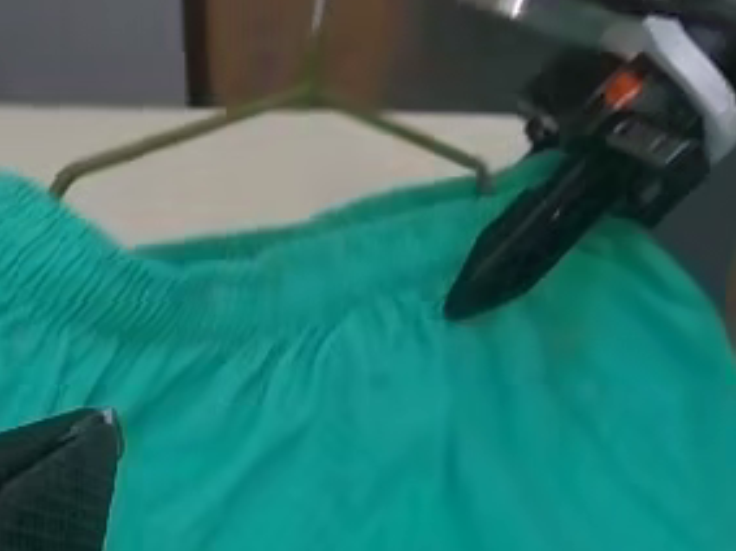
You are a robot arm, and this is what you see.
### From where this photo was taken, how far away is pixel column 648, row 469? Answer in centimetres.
31.5 centimetres

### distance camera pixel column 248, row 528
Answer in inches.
11.5 inches

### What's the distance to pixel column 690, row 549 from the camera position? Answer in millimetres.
294 millimetres

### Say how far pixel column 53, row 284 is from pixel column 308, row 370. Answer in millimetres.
87 millimetres

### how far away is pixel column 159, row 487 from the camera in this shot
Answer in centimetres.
29.9 centimetres

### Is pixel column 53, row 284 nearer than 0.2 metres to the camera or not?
No

